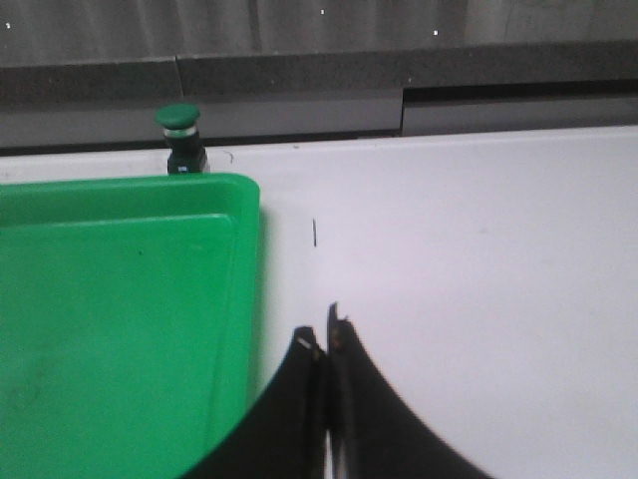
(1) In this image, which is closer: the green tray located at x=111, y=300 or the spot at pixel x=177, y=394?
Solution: spot at pixel x=177, y=394
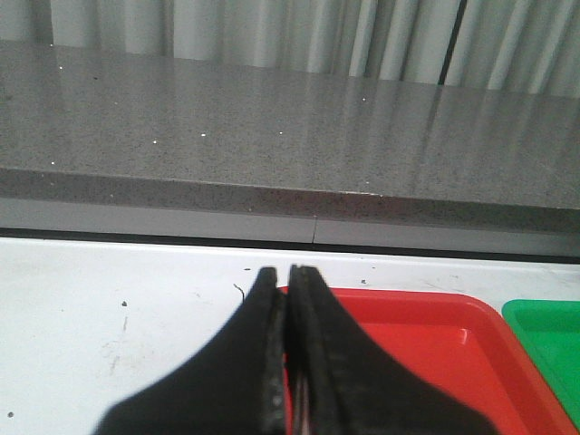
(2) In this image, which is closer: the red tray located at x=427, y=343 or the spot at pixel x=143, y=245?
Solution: red tray located at x=427, y=343
